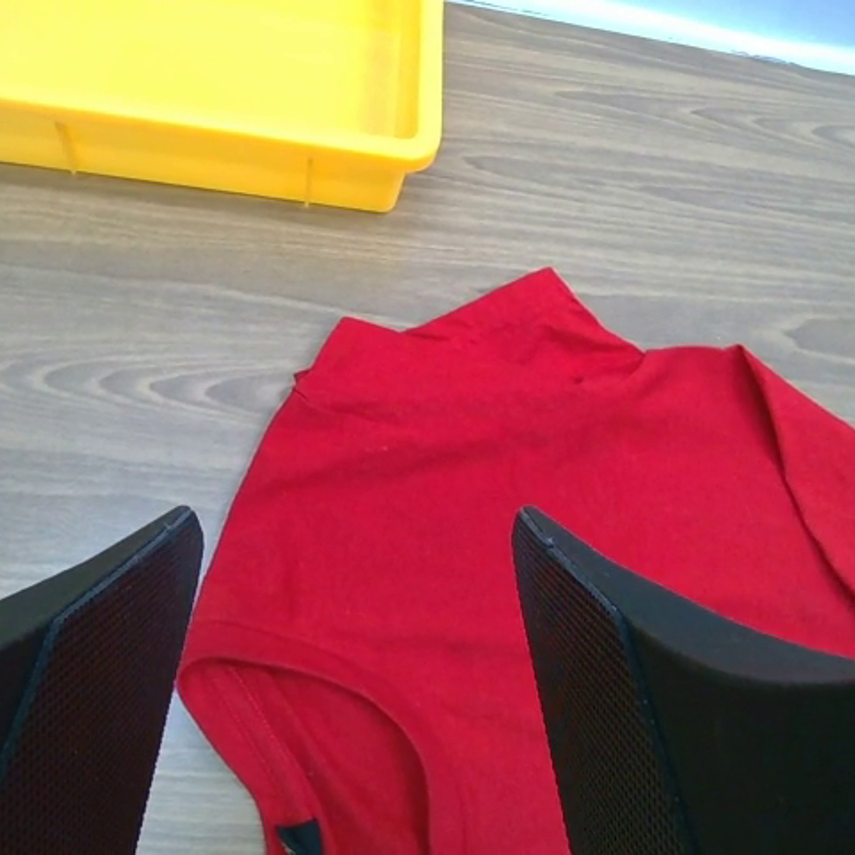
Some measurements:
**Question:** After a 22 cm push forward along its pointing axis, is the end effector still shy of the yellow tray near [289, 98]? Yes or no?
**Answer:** yes

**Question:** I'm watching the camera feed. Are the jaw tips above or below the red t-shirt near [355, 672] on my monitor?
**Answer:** above

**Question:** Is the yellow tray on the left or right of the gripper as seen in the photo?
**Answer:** left

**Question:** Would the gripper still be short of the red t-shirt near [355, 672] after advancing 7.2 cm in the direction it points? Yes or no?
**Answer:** no

